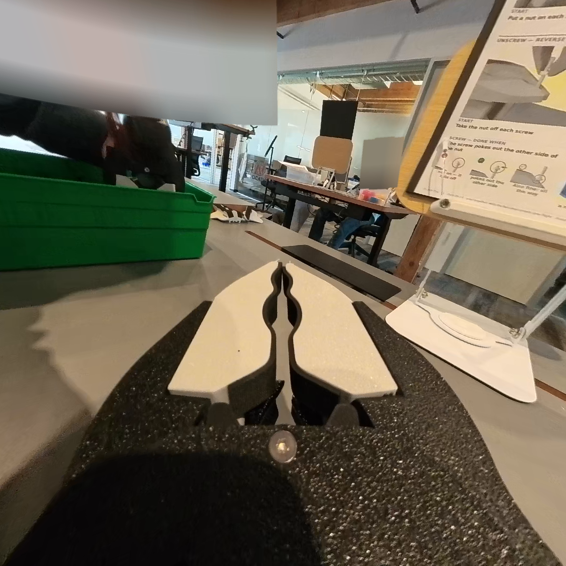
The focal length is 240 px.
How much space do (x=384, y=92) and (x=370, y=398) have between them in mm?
5037

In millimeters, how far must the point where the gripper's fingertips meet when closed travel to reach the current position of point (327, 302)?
55

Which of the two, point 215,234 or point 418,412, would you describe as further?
point 215,234

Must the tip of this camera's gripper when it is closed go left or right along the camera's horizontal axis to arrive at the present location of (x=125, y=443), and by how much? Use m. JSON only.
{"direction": "left", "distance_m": 0.035}

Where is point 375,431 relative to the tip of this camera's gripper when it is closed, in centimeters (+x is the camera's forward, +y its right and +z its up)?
(-9.2, 2.0, -4.2)

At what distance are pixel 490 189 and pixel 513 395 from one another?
241 millimetres

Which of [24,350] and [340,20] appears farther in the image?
[340,20]

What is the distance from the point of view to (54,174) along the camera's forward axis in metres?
0.381

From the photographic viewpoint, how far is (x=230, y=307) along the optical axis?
0.092 metres

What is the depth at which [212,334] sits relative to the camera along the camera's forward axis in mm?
80

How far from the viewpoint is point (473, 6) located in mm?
2636

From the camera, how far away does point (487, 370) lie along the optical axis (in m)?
0.280

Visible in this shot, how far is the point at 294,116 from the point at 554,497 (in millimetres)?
5577

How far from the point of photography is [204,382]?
0.065 m

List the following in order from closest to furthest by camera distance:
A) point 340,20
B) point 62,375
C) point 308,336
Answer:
point 308,336 < point 62,375 < point 340,20

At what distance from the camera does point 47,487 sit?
11.7 cm

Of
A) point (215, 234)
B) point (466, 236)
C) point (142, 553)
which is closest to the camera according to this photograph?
point (142, 553)

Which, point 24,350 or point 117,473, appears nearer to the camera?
point 117,473

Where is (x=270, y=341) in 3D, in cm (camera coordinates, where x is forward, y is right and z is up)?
(7.8, -0.4, -1.9)

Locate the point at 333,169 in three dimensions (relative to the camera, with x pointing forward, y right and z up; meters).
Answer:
(1.906, 0.408, 0.910)

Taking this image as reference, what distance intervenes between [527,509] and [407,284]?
1.300 feet

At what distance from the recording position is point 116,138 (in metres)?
0.301

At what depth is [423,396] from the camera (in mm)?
62

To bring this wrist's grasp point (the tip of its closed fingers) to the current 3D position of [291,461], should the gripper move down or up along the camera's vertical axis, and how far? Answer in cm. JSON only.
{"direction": "down", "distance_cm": 4.5}

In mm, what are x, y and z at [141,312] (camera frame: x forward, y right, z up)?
(246, -146, -30)

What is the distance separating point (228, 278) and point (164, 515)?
0.325m

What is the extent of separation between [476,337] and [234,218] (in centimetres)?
56.5
